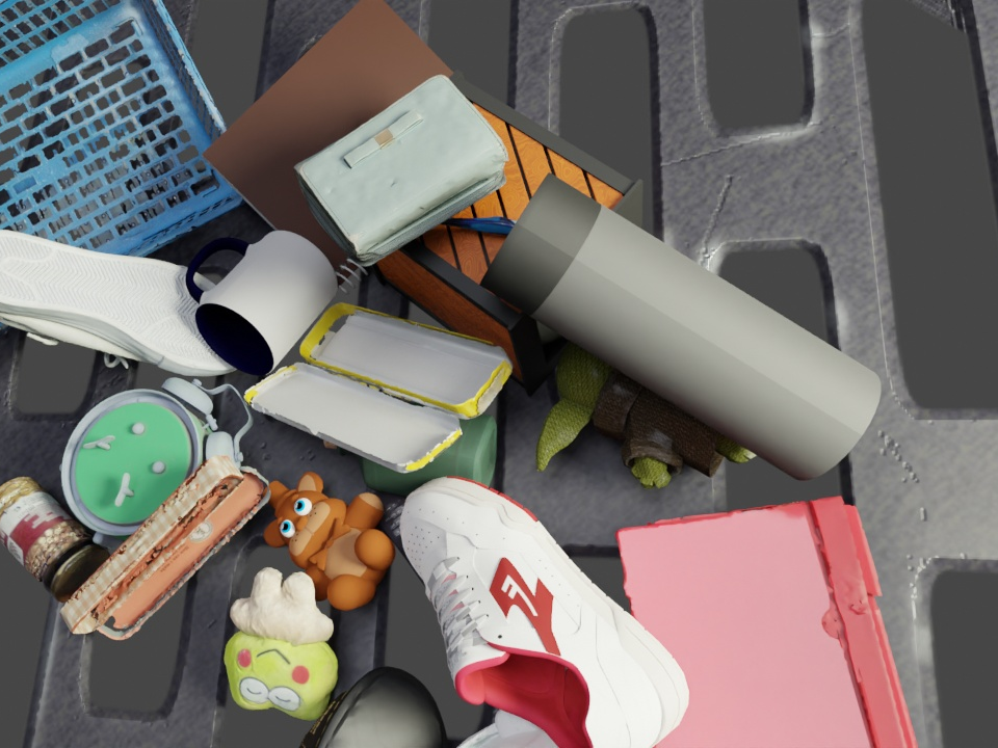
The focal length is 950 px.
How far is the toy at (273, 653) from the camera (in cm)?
71.4
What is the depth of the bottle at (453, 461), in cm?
74.0
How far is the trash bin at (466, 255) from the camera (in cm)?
74.5
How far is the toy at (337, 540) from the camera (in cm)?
74.0
